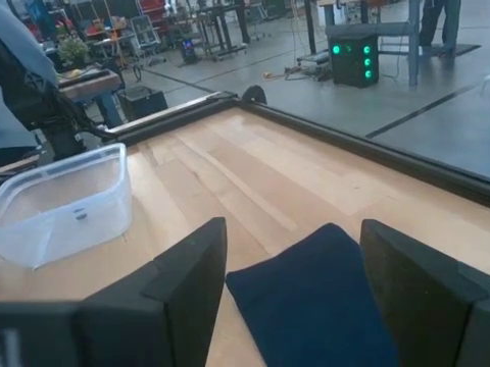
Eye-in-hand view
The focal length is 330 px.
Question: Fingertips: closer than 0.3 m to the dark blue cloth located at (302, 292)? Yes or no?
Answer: yes

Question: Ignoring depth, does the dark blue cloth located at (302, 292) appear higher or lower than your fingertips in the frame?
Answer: lower

